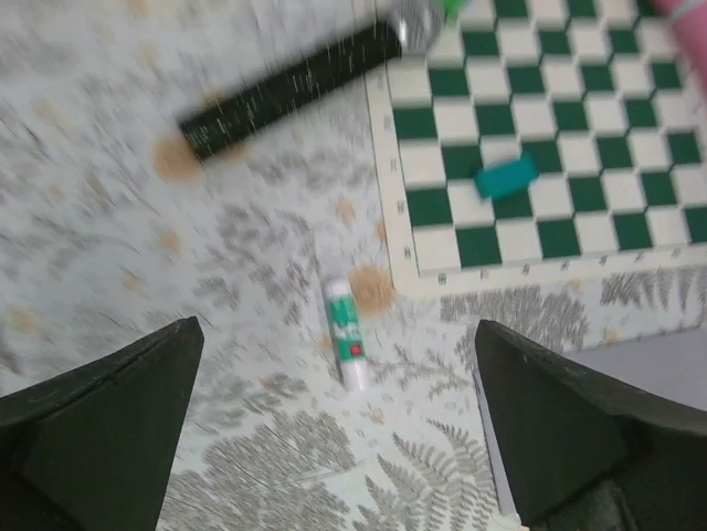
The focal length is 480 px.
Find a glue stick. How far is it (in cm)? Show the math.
Pixel: (337, 290)
Edge pixels: (335, 279), (357, 390)
Span in the image = sqrt((357 - 335)^2 + (390 - 279)^2) = 113 px
Physical span: about 8.4 cm
Distance = focal length * physical span / span in the image = 480 * 8.4 / 113 = 35.7 cm
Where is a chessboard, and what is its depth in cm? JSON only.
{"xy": [555, 80], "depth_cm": 43.4}
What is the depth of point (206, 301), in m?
0.358
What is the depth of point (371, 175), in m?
0.393
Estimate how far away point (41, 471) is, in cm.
7.2
